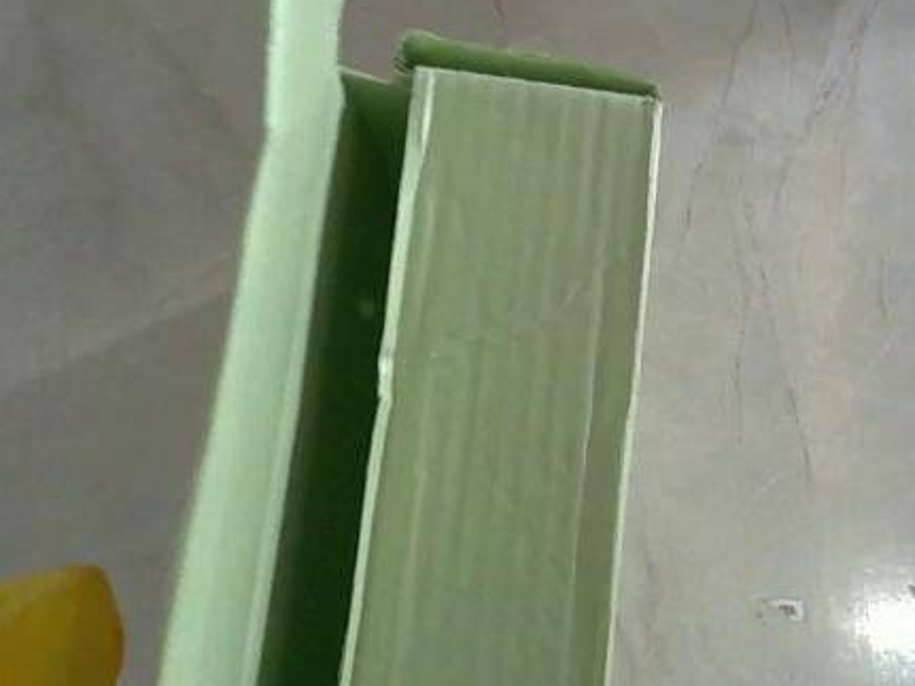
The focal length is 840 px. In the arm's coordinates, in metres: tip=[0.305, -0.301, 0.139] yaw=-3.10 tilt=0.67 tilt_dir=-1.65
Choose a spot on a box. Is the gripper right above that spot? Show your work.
Box: pixel (502, 466)
Spot straight below the gripper: (521, 589)
Error right in the picture ~ -0.002 m
Error up in the picture ~ 0.016 m
Picture right, in the arm's axes = (cos(yaw), sin(yaw)) = (cos(-3.10), sin(-3.10)) = (-0.999, -0.042)
Picture up, in the arm's axes = (-sin(yaw), cos(yaw)) = (0.042, -0.999)
Move = error right * picture right + error up * picture up = -0.002 * (-0.999, -0.042) + 0.016 * (0.042, -0.999) = (0.003, -0.016) m
Target = tip + move = (0.305, -0.301) + (0.003, -0.016) = (0.308, -0.317) m
Length of the move = sqrt(0.003**2 + (-0.016)**2) = 0.016 m
Lined up (within 0.02 m)? 0.016 < 0.02, so yes
